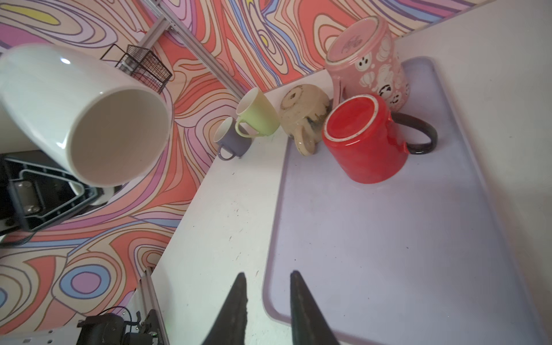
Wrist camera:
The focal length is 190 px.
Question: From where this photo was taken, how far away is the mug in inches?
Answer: 4.6

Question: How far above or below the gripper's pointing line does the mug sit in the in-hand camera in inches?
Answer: 2.5 up

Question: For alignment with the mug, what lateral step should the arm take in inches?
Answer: 4.4 to the left

